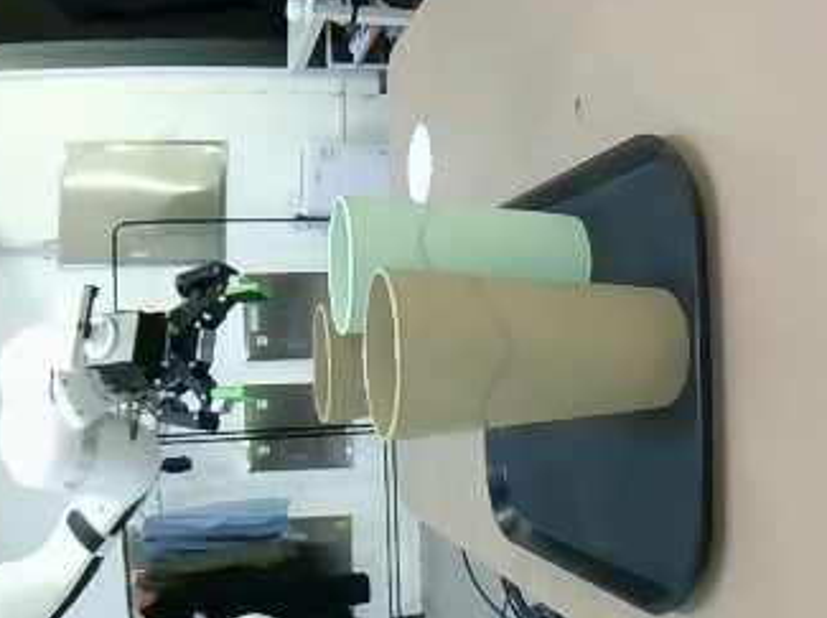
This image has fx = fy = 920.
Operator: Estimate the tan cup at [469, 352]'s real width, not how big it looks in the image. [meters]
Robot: Approx. 0.067 m
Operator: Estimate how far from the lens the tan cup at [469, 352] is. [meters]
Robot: Approx. 0.426 m
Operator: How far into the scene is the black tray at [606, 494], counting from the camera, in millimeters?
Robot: Approx. 565 mm
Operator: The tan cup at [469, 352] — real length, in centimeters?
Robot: Approx. 17.1 cm
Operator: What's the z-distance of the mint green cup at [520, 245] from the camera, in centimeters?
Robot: Approx. 56.1 cm
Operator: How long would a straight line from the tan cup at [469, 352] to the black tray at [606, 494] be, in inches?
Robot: Approx. 7.2 in
